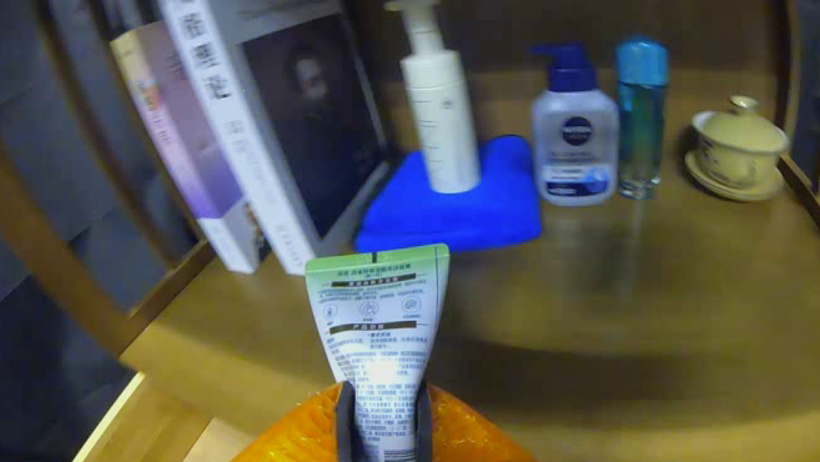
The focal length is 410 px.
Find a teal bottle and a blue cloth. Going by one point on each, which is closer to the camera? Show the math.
Teal bottle: pixel (639, 55), depth ≈ 20.6 cm
Blue cloth: pixel (484, 217), depth ≈ 27.5 cm
Compare the depths: 20.6 < 27.5
Answer: teal bottle
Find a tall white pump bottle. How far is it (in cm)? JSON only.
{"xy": [434, 74], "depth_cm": 26.3}
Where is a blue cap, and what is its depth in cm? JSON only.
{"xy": [573, 76], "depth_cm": 22.7}
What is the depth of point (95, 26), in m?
0.213
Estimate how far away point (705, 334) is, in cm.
16.8
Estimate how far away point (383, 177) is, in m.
0.373
